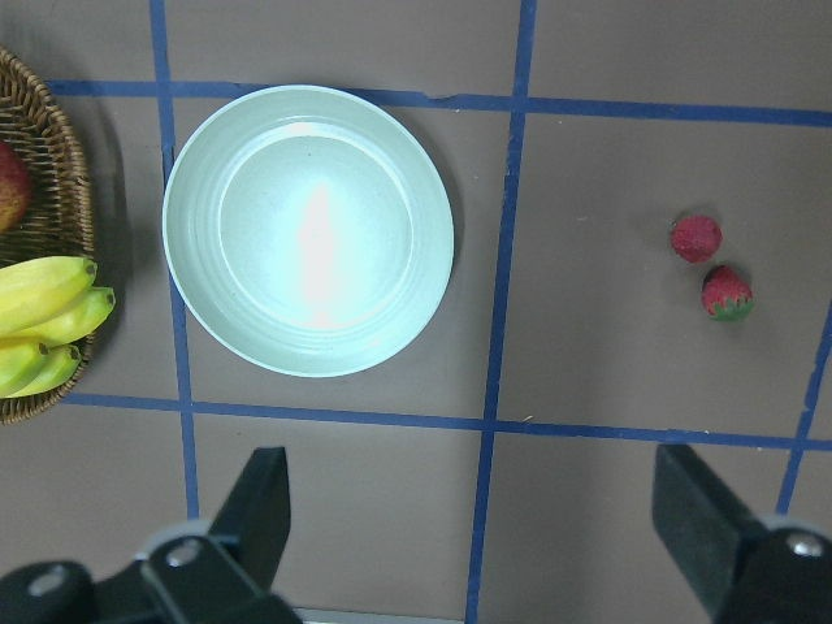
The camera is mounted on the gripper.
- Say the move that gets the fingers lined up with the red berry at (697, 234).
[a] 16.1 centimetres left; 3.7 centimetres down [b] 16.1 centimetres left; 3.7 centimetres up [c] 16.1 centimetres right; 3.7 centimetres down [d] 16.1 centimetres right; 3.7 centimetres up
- d
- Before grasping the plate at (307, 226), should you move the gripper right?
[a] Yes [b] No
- b
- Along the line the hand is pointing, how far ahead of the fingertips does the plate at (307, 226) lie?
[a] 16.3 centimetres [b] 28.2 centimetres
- b
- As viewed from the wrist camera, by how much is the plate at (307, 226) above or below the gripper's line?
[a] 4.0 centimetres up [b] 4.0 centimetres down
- a
